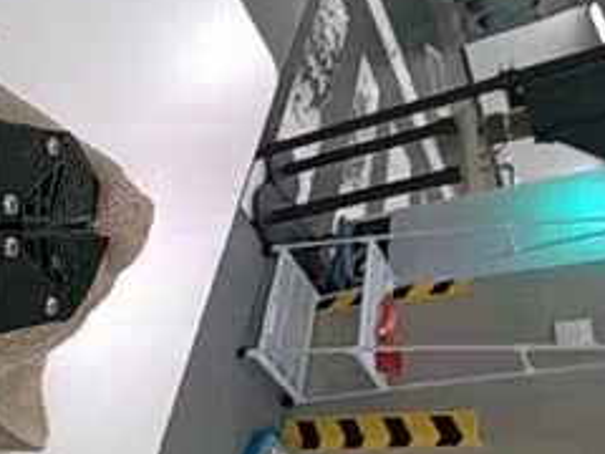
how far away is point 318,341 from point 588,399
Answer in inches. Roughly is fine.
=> About 44 inches apart.
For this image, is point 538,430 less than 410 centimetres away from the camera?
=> Yes
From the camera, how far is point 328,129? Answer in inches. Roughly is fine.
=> Around 89 inches.
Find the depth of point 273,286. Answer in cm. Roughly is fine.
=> Looks like 233 centimetres.
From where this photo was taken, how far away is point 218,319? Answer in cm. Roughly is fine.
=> I'd estimate 204 centimetres.
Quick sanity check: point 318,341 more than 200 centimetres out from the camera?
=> Yes
